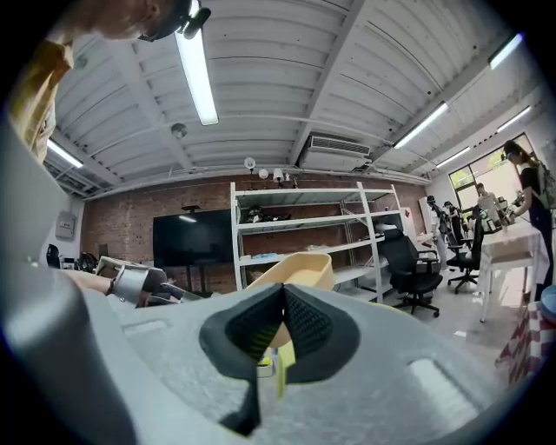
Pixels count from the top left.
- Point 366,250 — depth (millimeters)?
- 2556 millimeters
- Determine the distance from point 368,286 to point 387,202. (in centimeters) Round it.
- 232 centimeters
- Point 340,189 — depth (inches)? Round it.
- 79 inches
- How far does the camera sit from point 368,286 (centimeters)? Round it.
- 206 centimeters
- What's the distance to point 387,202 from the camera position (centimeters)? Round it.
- 298 centimeters
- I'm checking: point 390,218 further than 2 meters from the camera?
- Yes
